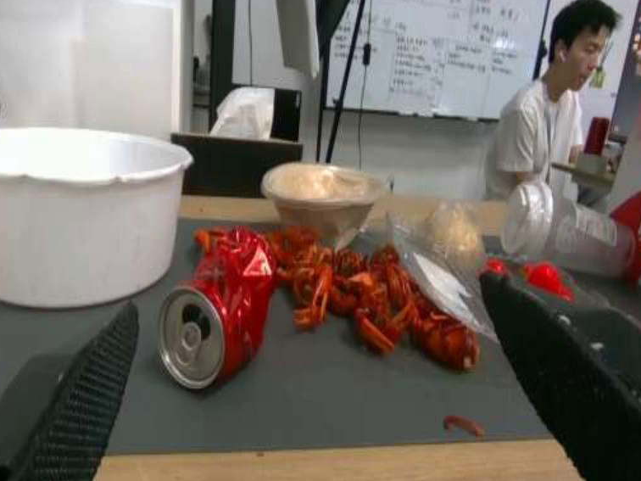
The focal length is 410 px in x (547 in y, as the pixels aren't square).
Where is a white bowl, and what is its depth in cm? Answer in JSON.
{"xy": [64, 214], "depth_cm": 31.6}
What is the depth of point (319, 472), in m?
0.235
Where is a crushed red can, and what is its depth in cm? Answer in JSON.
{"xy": [214, 313], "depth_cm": 26.3}
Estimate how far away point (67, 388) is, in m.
0.079
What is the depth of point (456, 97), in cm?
271.8
